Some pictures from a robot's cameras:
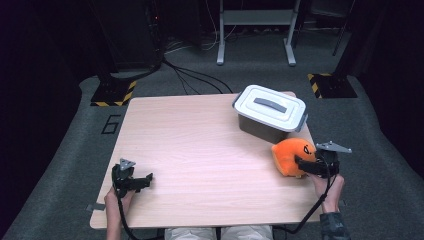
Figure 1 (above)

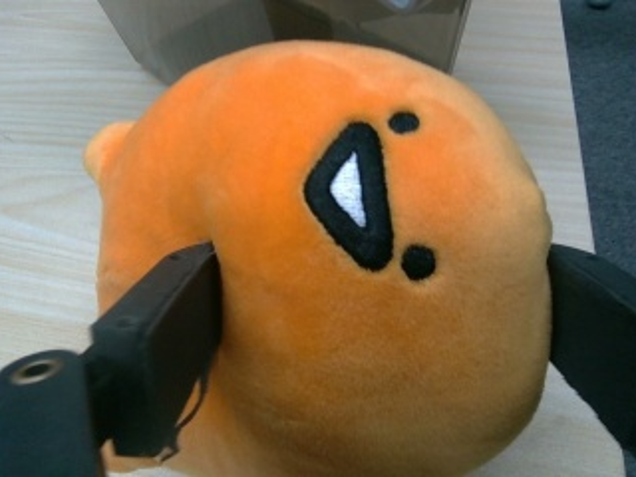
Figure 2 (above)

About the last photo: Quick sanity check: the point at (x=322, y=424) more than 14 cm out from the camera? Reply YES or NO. NO
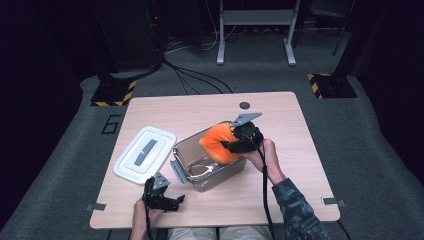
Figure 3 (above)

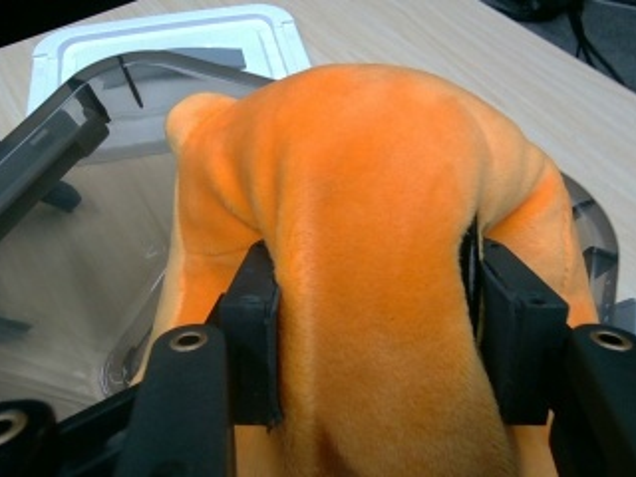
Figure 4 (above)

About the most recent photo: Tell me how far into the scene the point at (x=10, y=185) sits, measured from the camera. 19.1 cm, roughly.
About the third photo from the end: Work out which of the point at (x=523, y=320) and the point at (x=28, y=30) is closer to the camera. The closer one is the point at (x=523, y=320).
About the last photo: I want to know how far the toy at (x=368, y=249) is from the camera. Roughly 8.0 cm.
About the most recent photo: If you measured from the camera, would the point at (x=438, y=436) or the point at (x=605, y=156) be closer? The point at (x=438, y=436) is in front.
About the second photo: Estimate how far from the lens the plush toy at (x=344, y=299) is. It's roughly 7.2 cm from the lens.
